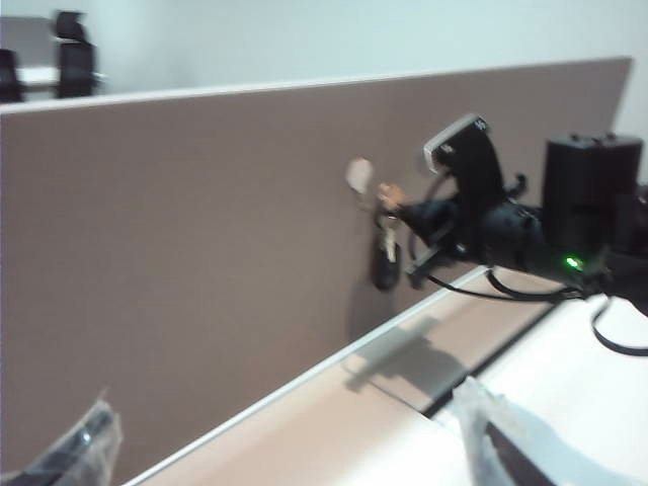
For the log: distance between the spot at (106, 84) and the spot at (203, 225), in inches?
It's about 137.5 in.
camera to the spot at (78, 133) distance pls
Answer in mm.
Depth: 276 mm.
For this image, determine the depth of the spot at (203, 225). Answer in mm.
About 361 mm from the camera.
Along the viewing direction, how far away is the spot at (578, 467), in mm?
Roughly 450 mm from the viewpoint.
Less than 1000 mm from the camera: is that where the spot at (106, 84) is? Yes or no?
no
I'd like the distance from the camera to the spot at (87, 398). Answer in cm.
34.2 cm or so.
